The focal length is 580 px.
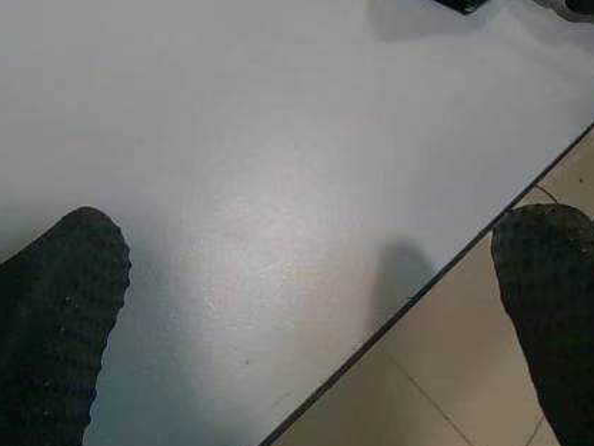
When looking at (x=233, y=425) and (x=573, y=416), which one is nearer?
(x=573, y=416)

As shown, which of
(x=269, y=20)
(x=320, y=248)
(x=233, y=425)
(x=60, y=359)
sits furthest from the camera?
(x=269, y=20)

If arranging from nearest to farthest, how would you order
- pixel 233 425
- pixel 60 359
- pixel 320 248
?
pixel 60 359 < pixel 233 425 < pixel 320 248

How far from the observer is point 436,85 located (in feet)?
0.585

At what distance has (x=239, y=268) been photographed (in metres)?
0.117

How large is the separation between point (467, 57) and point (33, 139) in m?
0.140

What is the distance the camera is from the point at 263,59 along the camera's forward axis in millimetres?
151

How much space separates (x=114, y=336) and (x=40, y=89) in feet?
0.186

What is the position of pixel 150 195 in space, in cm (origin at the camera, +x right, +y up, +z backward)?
(-3.0, 0.6, -11.7)

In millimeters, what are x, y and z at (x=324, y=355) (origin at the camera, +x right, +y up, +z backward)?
(5, -26, -115)

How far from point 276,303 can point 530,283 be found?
0.047m

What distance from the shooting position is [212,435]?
0.326 ft

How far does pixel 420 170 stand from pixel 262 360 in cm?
7.1

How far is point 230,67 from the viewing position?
0.144m

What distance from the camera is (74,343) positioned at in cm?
7.4

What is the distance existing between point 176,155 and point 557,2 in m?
0.188

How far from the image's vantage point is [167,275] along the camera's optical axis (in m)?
0.110

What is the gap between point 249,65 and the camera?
0.484 ft

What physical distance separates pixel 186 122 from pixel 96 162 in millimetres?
24

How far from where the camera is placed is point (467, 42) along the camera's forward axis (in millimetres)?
197

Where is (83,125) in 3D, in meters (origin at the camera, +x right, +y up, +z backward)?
(-0.045, 0.021, -0.119)

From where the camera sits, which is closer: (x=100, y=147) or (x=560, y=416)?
(x=560, y=416)

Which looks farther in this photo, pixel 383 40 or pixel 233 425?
pixel 383 40
